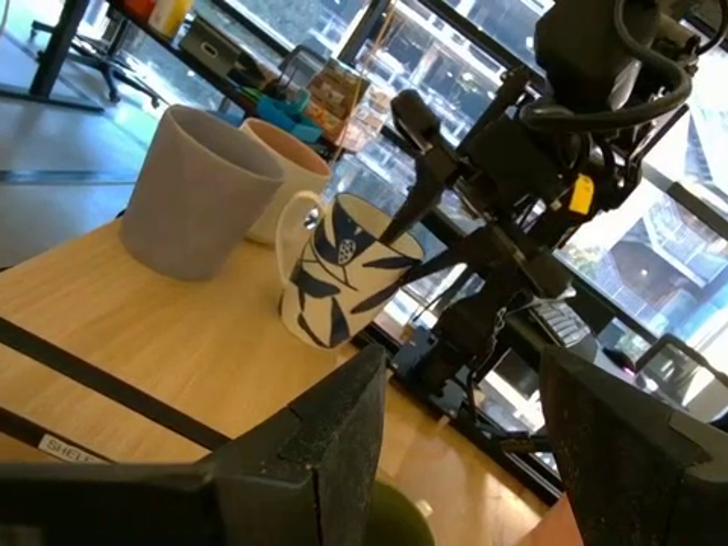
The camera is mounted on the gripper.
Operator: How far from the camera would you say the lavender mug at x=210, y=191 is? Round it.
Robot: The camera sees the lavender mug at x=210, y=191 at a depth of 33 cm.
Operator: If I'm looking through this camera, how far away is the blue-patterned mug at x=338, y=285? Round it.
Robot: The blue-patterned mug at x=338, y=285 sits 37 cm from the camera.
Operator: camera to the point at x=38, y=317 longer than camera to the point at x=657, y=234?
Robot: no
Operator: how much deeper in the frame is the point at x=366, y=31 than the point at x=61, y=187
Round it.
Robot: The distance from the camera to the point at x=366, y=31 minus the distance to the point at x=61, y=187 comes out to 89 cm.
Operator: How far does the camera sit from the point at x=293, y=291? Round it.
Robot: The point at x=293, y=291 is at a depth of 39 cm.
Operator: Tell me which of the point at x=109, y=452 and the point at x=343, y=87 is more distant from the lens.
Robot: In this photo, of the point at x=109, y=452 and the point at x=343, y=87, the more distant one is the point at x=343, y=87.
